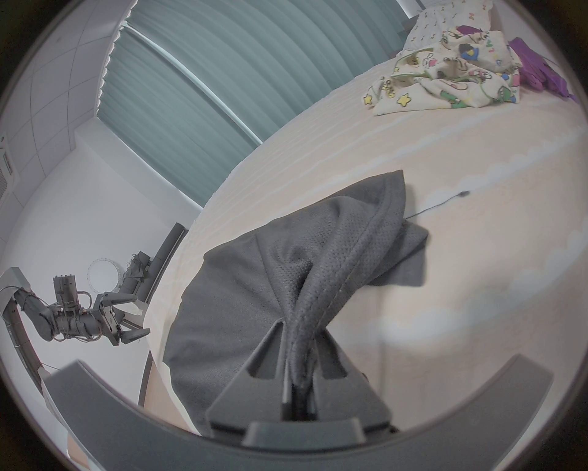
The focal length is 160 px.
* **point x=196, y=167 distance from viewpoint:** 1779 millimeters
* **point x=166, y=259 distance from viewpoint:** 1792 millimeters
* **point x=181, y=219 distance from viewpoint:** 2078 millimeters
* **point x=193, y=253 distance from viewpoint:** 477 millimeters
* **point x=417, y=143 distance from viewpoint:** 123 millimeters
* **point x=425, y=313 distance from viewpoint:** 62 millimeters
